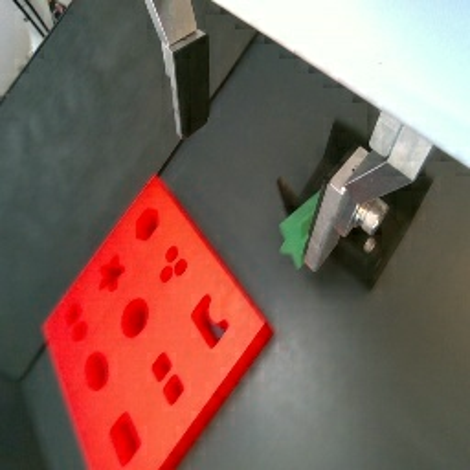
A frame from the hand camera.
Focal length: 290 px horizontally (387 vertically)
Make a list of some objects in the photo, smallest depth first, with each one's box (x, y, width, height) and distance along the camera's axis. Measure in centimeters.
green star block: [279, 193, 40, 77], 25.2 cm
red shape sorting board: [44, 178, 228, 292], 34.2 cm

